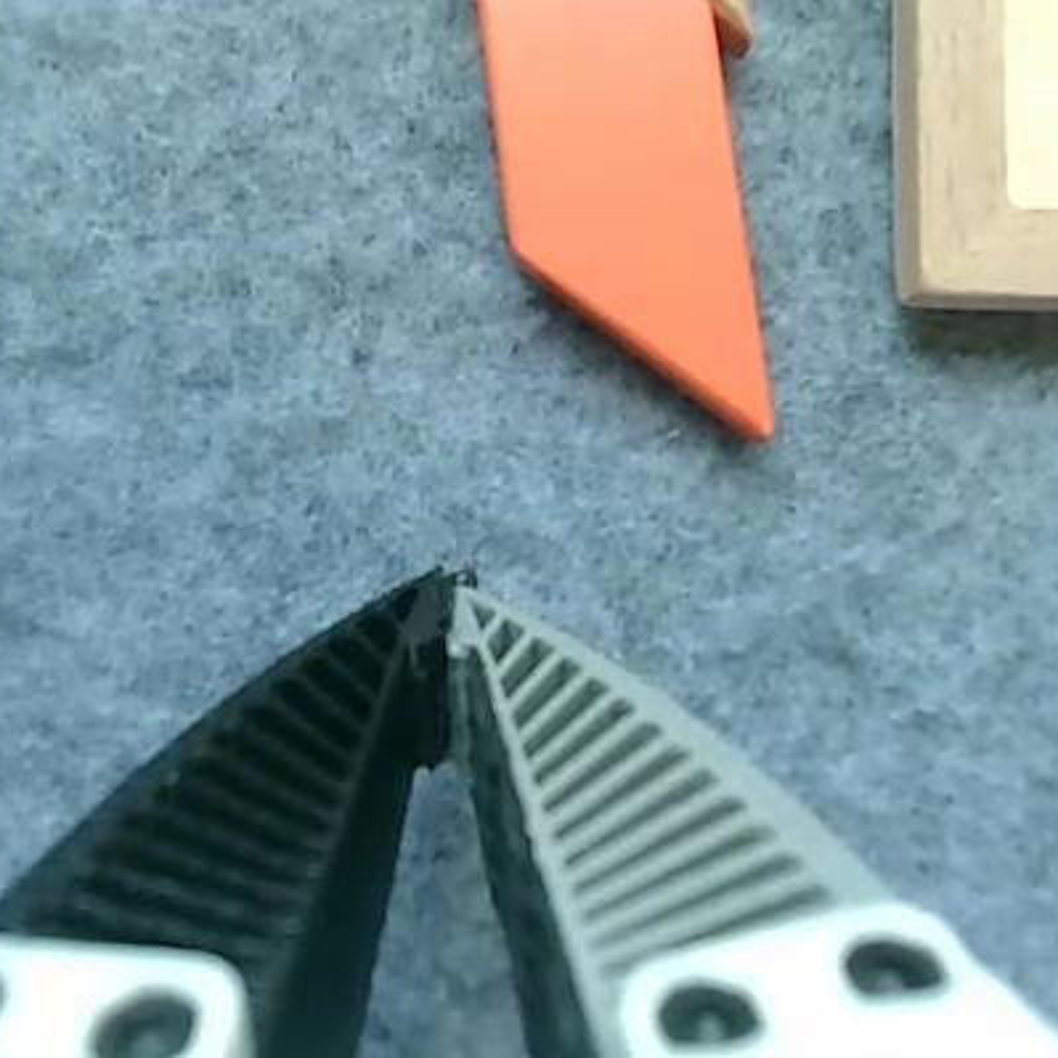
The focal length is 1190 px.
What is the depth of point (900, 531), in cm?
13.4
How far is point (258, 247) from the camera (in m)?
0.14
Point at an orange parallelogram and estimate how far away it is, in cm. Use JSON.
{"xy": [616, 155], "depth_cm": 12.8}
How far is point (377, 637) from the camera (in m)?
0.12
